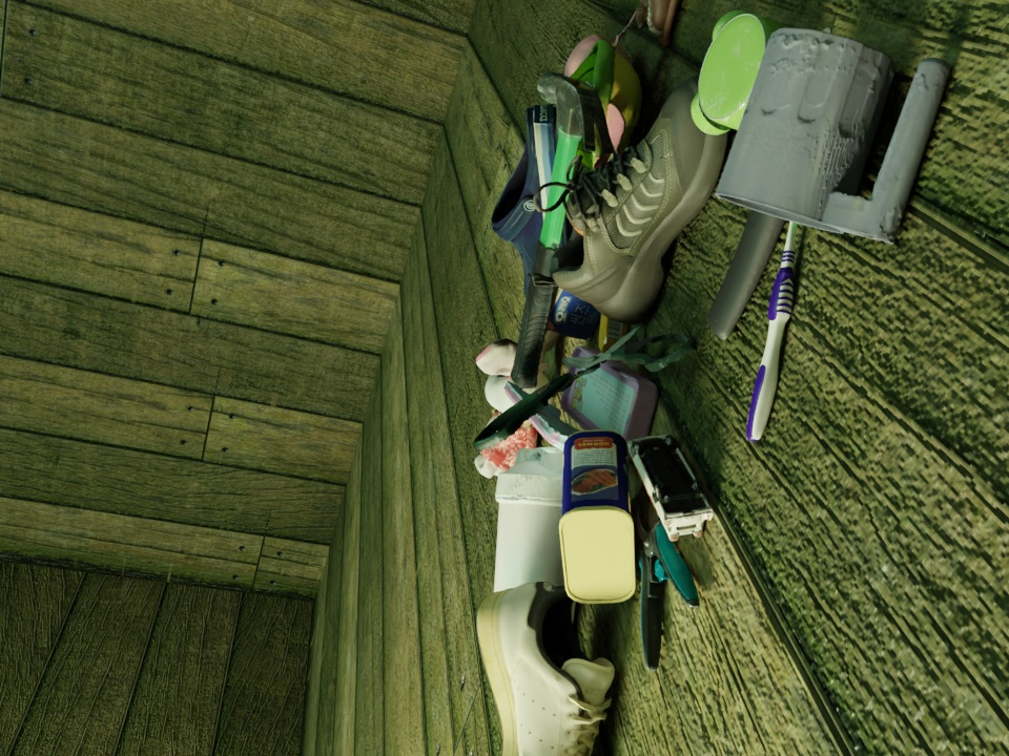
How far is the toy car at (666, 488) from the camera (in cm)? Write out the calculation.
Edge pixels: (647, 436), (697, 537)
Real size across the view ~ 8.6 cm
Size in the image = sqrt((697 - 647)**2 + (537 - 436)**2) = 113 px
Focal length ~ 960 px
Depth = focal length * real size / size in the image = 960 * 8.6 / 113 = 73.1 cm
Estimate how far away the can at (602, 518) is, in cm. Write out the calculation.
Edge pixels: (590, 431), (600, 604)
Real size across the view ~ 14.2 cm
Size in the image = sqrt((600 - 590)**2 + (604 - 431)**2) = 173 px
Depth = focal length * real size / size in the image = 960 * 14.2 / 173 = 78.8 cm
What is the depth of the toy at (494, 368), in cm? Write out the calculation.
Edge pixels: (514, 343), (484, 477)
Real size across the view ~ 16.1 cm
Size in the image = sqrt((514 - 484)**2 + (477 - 343)**2) = 137 px
Depth = focal length * real size / size in the image = 960 * 16.1 / 137 = 112.8 cm
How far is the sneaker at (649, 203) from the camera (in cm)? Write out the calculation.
Edge pixels: (693, 85), (581, 300)
Real size across the view ~ 21.3 cm
Size in the image = sqrt((693 - 581)**2 + (300 - 85)**2) = 242 px
Depth = focal length * real size / size in the image = 960 * 21.3 / 242 = 84.5 cm
